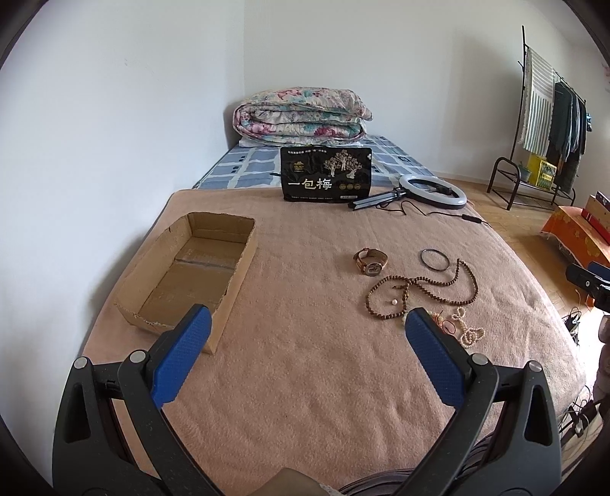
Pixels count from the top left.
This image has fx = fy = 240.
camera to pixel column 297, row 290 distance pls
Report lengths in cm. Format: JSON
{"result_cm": 38.2}
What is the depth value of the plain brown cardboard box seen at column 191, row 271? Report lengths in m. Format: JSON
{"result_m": 0.395}
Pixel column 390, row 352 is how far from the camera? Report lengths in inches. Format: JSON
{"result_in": 11.2}
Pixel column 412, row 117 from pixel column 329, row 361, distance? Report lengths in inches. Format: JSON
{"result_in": 72.3}
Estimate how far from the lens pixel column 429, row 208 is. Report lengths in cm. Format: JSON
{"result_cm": 62.9}
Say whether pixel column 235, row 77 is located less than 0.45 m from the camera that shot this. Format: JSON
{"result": false}
